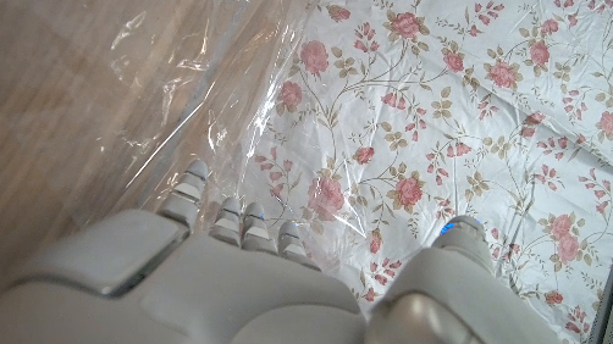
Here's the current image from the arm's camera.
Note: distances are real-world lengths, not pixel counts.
1. Could you work out the distance between the point at (3, 88) and the point at (17, 218)?
~62mm
2. What is the depth value of the point at (478, 122)?
~640mm
3. How far from the camera would you say the point at (451, 181) is?
~612mm
4. What is the depth value of the point at (17, 218)?
~124mm
5. How far away from the viewer does the point at (598, 283) sit?
~631mm
6. What's the depth of the point at (126, 6) in this frame?
~140mm
7. How much distance separates the camera from the point at (60, 29)?
~112mm
